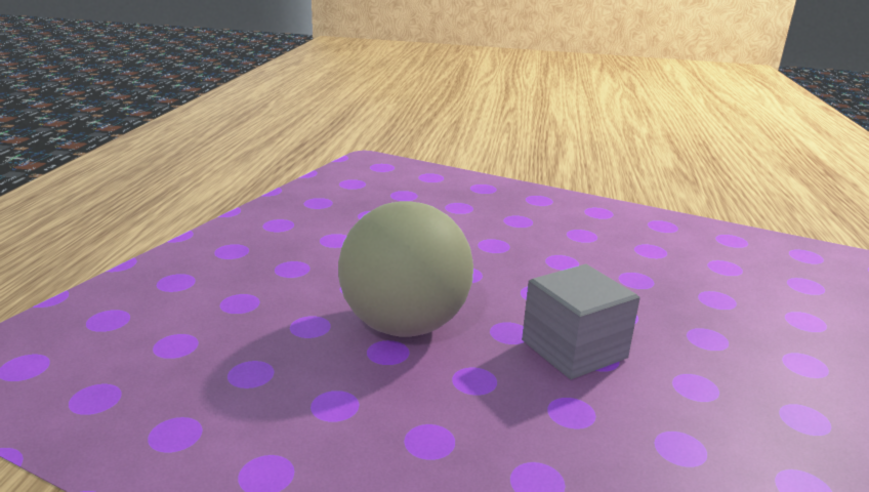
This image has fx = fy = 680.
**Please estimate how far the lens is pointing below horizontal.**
26 deg

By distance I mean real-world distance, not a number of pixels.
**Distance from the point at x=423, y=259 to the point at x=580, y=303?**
6.2 cm

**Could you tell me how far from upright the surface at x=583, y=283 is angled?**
90 deg

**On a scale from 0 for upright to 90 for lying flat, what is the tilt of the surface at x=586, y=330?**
0 deg

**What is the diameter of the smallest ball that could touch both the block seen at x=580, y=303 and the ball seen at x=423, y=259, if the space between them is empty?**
2.3 cm

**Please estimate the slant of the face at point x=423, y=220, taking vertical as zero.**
67 deg

